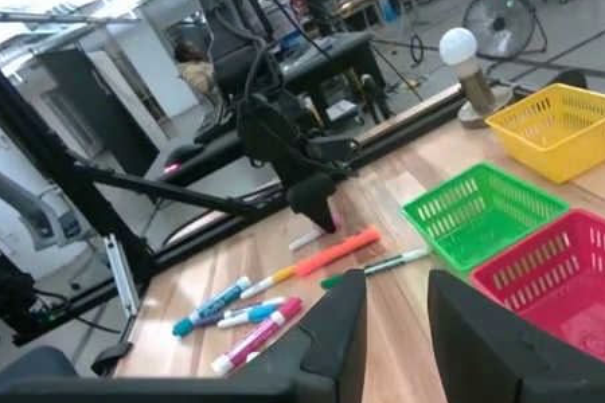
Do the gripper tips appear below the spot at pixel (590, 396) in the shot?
no
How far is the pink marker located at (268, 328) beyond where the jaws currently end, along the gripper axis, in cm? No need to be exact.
32
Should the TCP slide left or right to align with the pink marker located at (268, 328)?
left
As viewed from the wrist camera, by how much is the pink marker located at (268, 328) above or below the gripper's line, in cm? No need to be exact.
25 down
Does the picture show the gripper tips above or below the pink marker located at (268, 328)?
above
